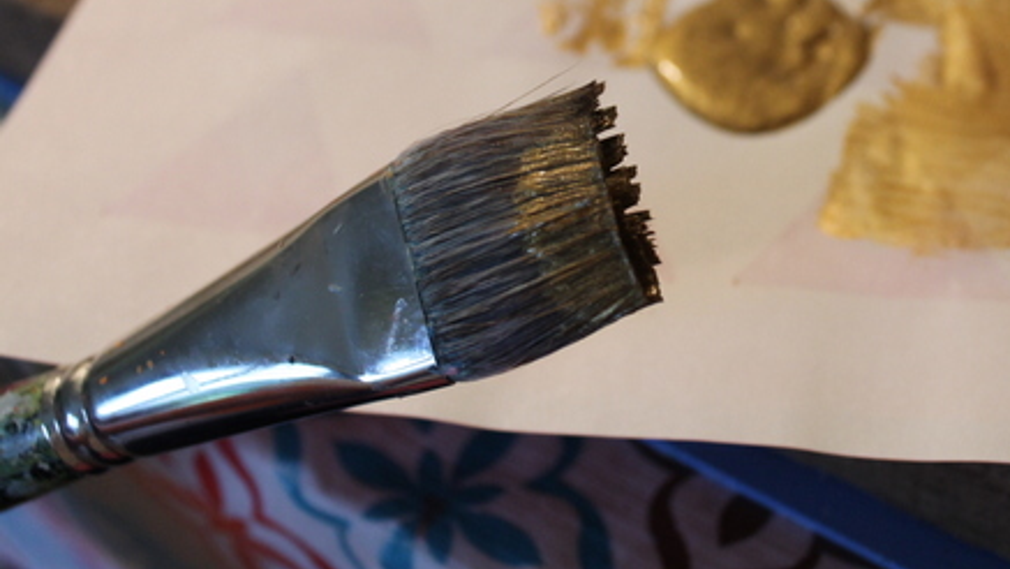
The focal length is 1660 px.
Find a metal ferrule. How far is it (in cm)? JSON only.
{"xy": [262, 343], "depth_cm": 16.0}
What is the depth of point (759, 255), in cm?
19.5
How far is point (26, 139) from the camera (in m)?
0.215
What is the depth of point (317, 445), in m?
0.189
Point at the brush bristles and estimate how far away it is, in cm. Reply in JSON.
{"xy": [523, 234], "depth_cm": 15.5}
